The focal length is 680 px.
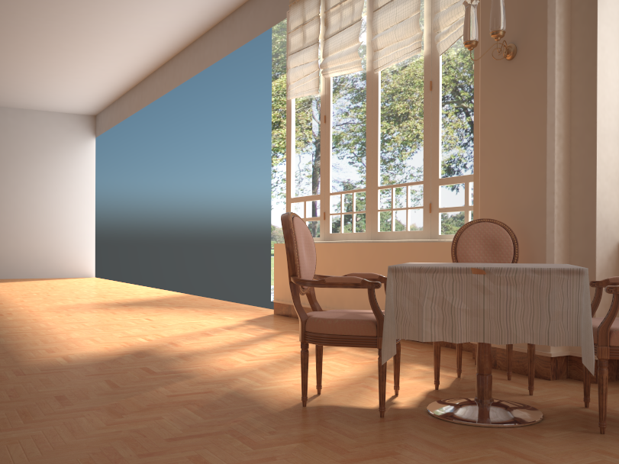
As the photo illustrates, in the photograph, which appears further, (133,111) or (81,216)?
(81,216)

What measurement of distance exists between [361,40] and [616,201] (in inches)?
131

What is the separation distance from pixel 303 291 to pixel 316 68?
4265mm

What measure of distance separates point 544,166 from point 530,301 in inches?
58.4

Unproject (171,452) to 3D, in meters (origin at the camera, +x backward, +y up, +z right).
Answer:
(-2.46, -0.81, -0.51)

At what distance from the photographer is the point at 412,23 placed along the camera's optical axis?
5700 mm

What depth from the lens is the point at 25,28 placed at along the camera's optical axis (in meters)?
10.1

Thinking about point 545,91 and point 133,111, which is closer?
point 545,91

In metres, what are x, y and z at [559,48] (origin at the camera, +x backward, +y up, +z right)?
(-3.94, 1.05, 1.44)

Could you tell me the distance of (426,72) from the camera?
564cm

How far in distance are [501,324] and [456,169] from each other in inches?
109

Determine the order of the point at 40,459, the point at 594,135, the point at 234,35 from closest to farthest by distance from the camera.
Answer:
the point at 40,459 < the point at 594,135 < the point at 234,35

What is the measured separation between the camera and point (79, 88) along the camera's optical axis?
45.4ft

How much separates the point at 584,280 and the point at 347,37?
448 cm

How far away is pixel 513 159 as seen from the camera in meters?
4.14

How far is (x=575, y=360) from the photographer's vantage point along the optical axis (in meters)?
3.90

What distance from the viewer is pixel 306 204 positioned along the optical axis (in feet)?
24.1

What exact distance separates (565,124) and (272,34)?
35.8ft

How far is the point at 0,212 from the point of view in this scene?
15599 millimetres

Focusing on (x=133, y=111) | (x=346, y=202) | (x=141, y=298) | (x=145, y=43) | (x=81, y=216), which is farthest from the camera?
(x=81, y=216)

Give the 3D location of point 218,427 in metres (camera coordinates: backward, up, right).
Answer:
(-2.80, -0.82, -0.38)

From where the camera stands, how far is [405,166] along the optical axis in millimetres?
5868

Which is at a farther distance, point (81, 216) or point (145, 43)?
point (81, 216)
